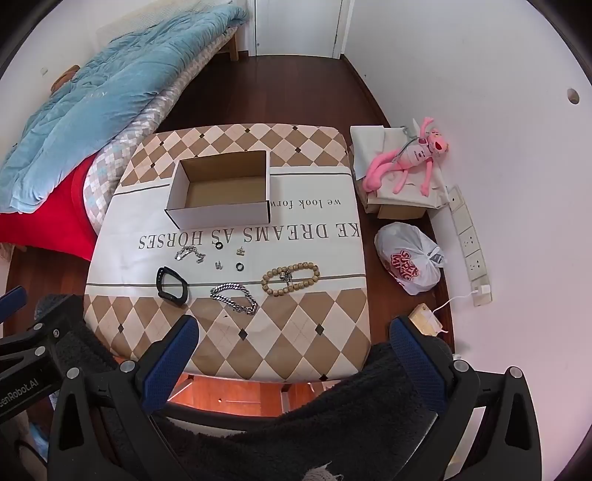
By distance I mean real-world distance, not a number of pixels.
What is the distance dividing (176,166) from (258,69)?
184.0 cm

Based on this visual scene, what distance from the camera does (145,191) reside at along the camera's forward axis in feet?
1.418

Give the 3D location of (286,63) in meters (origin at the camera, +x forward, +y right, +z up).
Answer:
(1.597, -0.068, 1.756)

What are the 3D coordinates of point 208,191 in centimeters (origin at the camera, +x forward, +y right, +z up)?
(43.2, -17.5, 12.2)

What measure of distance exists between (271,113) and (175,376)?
4.838 ft

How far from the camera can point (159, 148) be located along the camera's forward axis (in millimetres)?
485

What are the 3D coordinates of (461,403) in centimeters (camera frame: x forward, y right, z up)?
(4.4, 5.1, -4.7)

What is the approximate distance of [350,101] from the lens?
53.22 inches

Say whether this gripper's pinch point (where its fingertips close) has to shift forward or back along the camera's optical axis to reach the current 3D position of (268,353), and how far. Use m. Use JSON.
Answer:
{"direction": "forward", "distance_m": 0.198}

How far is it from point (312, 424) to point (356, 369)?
4.70 inches

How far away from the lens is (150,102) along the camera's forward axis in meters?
0.566

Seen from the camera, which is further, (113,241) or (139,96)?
(139,96)

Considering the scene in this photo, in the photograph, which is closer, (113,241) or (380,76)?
(113,241)

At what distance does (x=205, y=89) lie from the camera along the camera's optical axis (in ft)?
4.461

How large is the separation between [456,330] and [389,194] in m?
0.588

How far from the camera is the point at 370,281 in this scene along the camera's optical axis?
851 mm

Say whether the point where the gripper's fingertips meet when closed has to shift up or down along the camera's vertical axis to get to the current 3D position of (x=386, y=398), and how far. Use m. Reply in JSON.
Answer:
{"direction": "down", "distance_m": 0.159}

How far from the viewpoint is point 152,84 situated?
49.1cm

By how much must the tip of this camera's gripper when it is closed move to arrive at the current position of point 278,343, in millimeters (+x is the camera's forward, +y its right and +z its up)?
(206, -25, -106)

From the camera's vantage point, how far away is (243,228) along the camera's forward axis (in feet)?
1.335

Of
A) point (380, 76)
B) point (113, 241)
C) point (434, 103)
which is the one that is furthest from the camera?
point (380, 76)

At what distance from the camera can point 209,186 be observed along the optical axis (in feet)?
1.434

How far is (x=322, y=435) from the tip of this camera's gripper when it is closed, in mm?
226

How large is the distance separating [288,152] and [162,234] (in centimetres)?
32.4

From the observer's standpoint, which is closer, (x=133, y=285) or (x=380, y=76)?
(x=133, y=285)

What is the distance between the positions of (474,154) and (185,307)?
930mm

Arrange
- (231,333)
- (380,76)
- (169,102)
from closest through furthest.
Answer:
(231,333) → (169,102) → (380,76)
